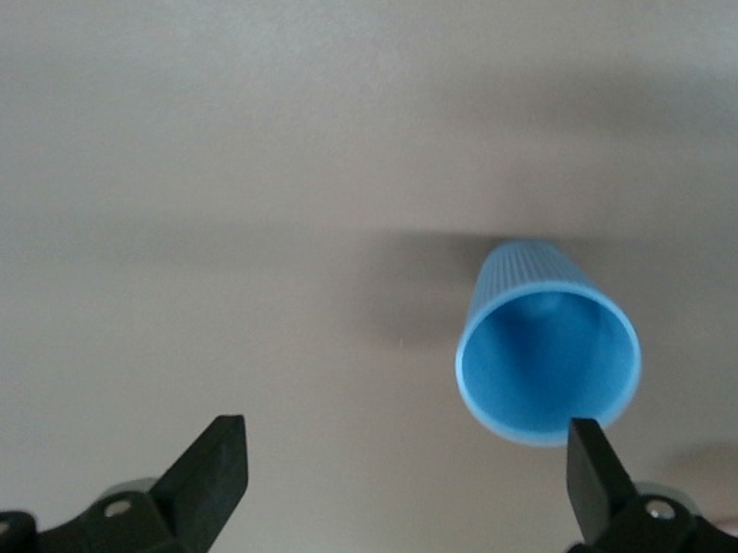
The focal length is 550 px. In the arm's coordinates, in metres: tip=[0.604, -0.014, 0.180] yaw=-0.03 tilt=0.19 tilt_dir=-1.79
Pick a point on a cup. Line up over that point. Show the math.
Cup: at (547, 356)
Spot straight below the gripper: (434, 264)
Error right in the image ≈ 0.065 m
Error up in the image ≈ -0.044 m
Image right, in the arm's axes = (cos(yaw), sin(yaw)) = (cos(-0.03), sin(-0.03)) = (1.000, -0.030)
Image up, in the arm's axes = (-sin(yaw), cos(yaw)) = (0.030, 1.000)
Move = error right * image right + error up * image up = 0.065 * (1.000, -0.030) + (-0.044) * (0.030, 1.000) = (0.064, -0.046) m
Target = tip + move = (0.604, -0.014) + (0.064, -0.046) = (0.668, -0.060) m
Distance to move = sqrt(0.064^2 + (-0.046)^2) = 0.079 m
Lined up already (within 0.02 m)? 0.079 >= 0.02, so no
